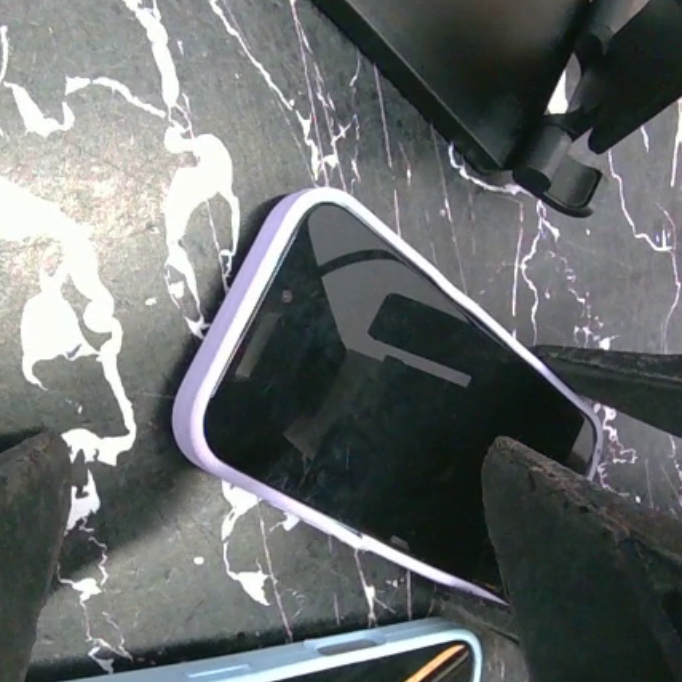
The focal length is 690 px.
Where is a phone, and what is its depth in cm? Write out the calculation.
Position in the image: (360, 382)
Edges: (332, 533), (458, 289)
Span in pixels = √((458 - 332)² + (533 - 289)²) = 275 px
Real span ≈ 7.6 cm
Distance = focal length · real span / span in pixels = 690 · 7.6 / 275 = 19.1 cm
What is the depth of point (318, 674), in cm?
18.3
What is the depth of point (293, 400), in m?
0.170
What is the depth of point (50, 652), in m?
0.156
